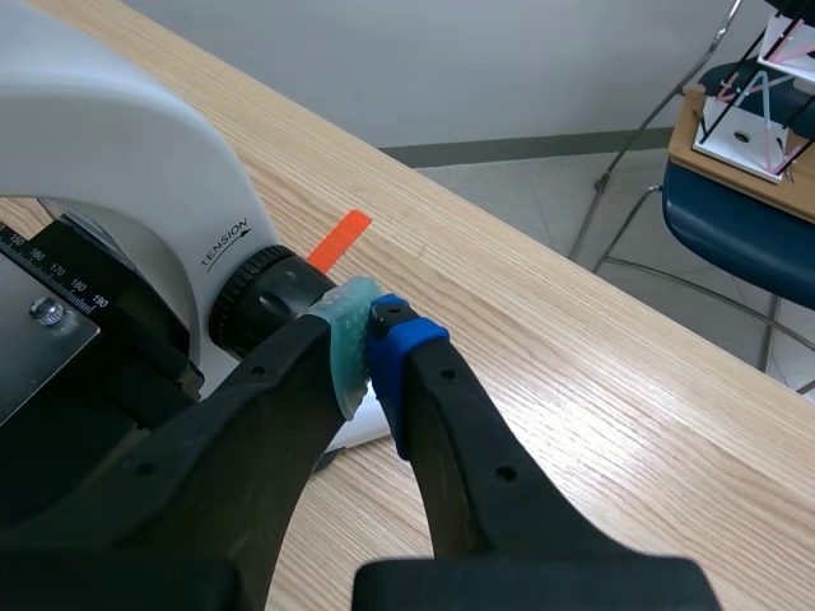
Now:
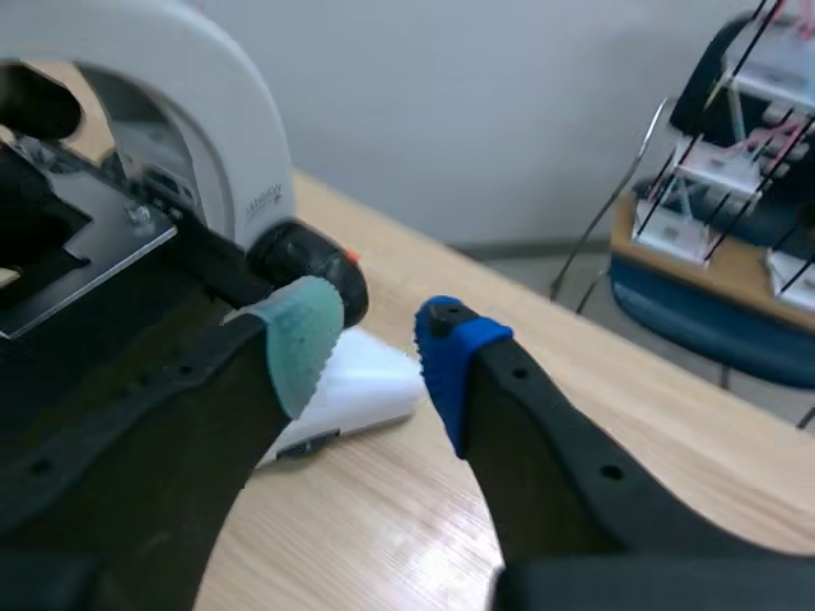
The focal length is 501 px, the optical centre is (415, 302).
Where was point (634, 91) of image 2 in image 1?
out of view
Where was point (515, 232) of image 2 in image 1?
[560, 126]
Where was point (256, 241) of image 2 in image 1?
[221, 288]
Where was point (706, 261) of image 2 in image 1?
[778, 175]
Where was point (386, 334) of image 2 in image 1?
hidden
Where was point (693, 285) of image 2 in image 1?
[758, 204]
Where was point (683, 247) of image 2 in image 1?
[753, 158]
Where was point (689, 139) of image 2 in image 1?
[785, 23]
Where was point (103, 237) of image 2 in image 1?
[12, 350]
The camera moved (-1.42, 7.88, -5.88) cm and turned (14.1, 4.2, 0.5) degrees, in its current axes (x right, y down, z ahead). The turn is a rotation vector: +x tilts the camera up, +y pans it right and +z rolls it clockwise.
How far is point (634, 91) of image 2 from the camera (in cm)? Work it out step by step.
Same point in image 1: out of view, so can't triangulate
Estimated depth ≈ 121.1 cm
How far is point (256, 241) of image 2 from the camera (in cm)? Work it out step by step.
Same point in image 1: (221, 288)
Lens distortion: small
Without the rotation = (221, 288) rotated by (-14.1, -4.2, -0.5) degrees = (172, 417)
Parallax in y = 417 − 241 = 176 px
Pixels from centre = 417 − 302 = 115 px
Depth = (focal length × move down − pixels from centre × move ahead) ÷ parallax = (501 × 7.88 − 115 × (-5.88)) ÷ 176 = (3947.88 − (-676.2)) ÷ 176 = 4624.08 ÷ 176 = 26.3 cm
